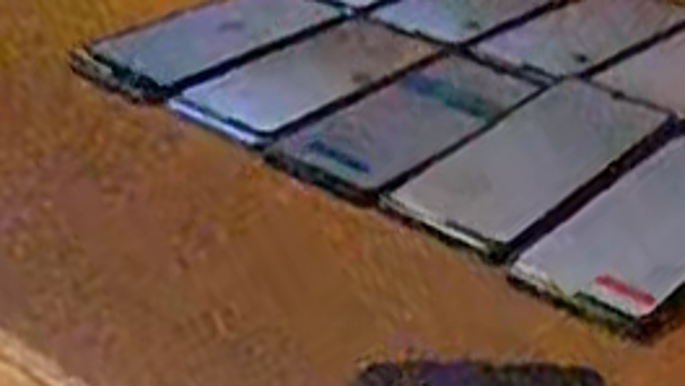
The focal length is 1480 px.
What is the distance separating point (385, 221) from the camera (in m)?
0.746

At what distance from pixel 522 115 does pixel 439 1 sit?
224 mm

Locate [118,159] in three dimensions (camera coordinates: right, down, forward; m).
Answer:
(-0.127, -0.019, 0.860)

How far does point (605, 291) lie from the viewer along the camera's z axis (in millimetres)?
677

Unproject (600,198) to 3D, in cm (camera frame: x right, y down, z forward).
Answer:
(12.9, 0.3, 73.2)

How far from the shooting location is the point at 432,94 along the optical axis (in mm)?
834

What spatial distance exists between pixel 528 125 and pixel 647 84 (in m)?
0.131

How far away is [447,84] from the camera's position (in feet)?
2.770

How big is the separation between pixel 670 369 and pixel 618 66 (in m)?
0.305

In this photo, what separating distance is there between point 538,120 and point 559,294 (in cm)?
16.0

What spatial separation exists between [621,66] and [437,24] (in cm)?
15.7

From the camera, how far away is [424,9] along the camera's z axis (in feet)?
3.309

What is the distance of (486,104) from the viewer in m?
0.821

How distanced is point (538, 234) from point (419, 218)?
0.067 meters

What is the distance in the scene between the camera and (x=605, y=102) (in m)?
0.812

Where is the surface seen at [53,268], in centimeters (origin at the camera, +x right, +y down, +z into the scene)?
(-21.1, 5.5, 111.4)

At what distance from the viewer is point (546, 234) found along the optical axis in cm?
70.5

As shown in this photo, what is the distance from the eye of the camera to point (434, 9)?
3.307ft
